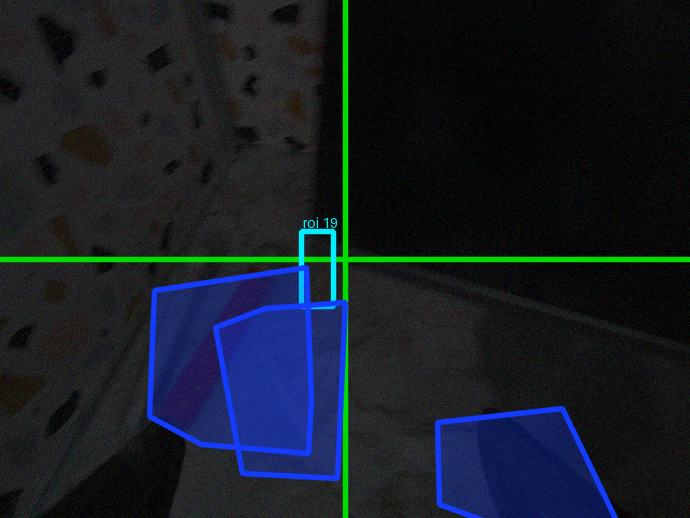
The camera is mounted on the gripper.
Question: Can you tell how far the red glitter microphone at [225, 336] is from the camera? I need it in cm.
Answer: 35.4

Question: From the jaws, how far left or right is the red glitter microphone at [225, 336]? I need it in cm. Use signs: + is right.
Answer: -12.1

